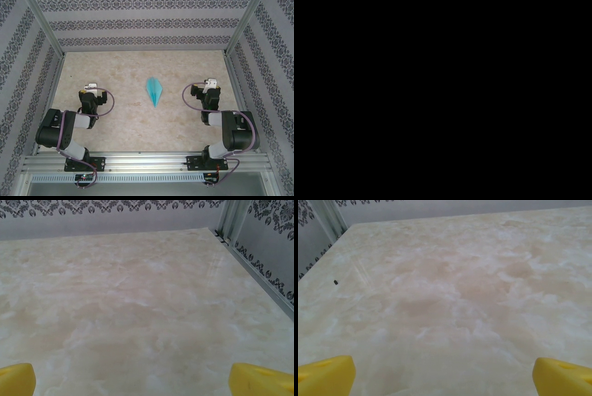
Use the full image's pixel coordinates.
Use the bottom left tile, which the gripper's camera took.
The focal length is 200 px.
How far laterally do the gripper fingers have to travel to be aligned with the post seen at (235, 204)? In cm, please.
21.1 cm to the right.
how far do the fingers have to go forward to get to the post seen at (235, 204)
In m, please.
0.371 m.
